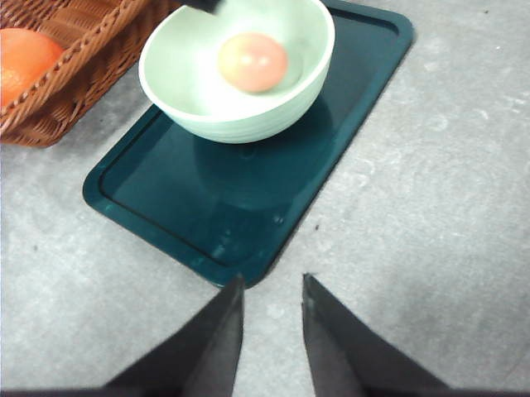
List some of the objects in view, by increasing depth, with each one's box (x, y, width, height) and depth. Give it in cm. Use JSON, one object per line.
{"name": "dark green tray", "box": [84, 0, 329, 286], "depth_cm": 25.8}
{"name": "pink-orange round fruit", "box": [218, 32, 70, 61], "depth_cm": 27.3}
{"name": "light green bowl", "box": [139, 0, 196, 143], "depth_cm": 28.1}
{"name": "brown wicker basket", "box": [0, 0, 179, 146], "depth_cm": 28.3}
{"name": "orange fruit", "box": [0, 28, 63, 79], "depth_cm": 28.8}

